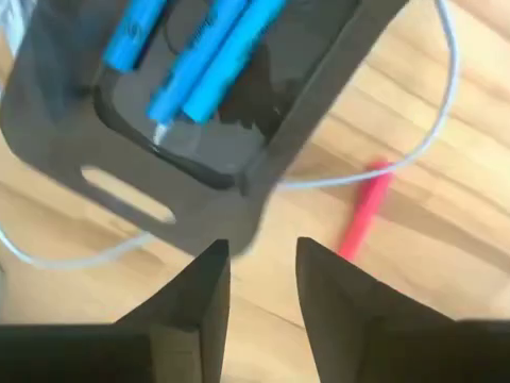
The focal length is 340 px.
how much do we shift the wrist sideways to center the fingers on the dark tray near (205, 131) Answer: Estimate: 2.9 centimeters to the left.
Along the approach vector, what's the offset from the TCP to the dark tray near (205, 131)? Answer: 14.4 centimeters.
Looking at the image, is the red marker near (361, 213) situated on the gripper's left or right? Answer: Right for the red marker near (361, 213).
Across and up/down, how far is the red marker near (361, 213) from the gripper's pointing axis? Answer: It's 8.5 centimeters to the right and 4.6 centimeters down in the gripper's frame.
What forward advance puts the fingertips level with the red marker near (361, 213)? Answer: About 13.6 centimeters, forward only.
